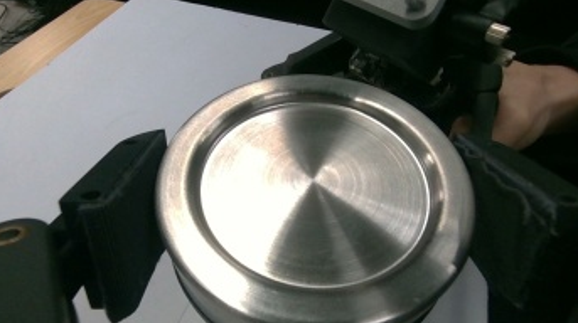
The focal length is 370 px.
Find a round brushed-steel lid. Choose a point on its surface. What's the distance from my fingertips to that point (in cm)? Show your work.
Where the fingertips would meet: pixel (301, 172), depth ≈ 10.8 cm
Round brushed-steel lid: pixel (315, 199), depth ≈ 8.4 cm
Forward = object depth - fingertip depth = 8.4 - 10.8 = -2.4 cm
Right of the fingertips ≈ 0.2 cm
Down from the fingertips ≈ 0.7 cm
Straight-line distance = √(forward² + right² + down²) = √((-2.4)² + 0.2² + 0.7²) = 2.5 cm
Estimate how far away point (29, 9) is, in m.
1.734
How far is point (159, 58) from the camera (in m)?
0.436
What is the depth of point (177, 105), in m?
0.385
